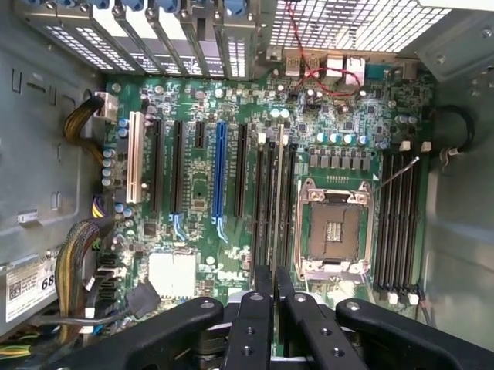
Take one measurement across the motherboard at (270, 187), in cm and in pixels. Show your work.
Actual size ≈ 31.6 cm
Endpoints: (102, 184), (425, 191)
Apparent size = √((425 − 102)² + (191 − 184)²) = 323 px
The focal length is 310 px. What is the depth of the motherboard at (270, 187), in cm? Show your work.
Depth = focal length × actual size / apparent size = 310 × 31.6 / 323 = 30.3 cm
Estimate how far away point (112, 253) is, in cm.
29.8
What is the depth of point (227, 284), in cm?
30.1
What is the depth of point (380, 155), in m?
0.298
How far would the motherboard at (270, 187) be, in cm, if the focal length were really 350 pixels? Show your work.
Depth = focal length × actual size / apparent size = 350 × 31.6 / 323 = 34.2 cm
